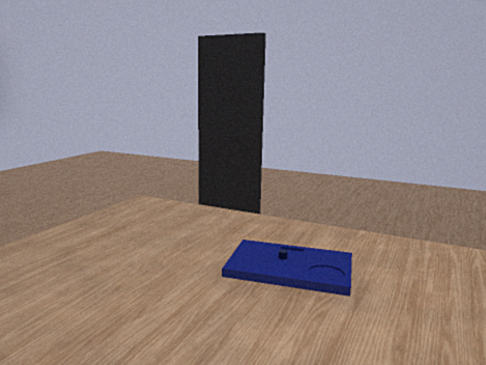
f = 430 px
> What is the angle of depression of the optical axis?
around 13 degrees
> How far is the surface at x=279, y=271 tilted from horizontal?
around 1 degree
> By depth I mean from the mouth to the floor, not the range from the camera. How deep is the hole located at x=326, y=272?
around 0.3 cm
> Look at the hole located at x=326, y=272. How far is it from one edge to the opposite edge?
around 4.5 cm
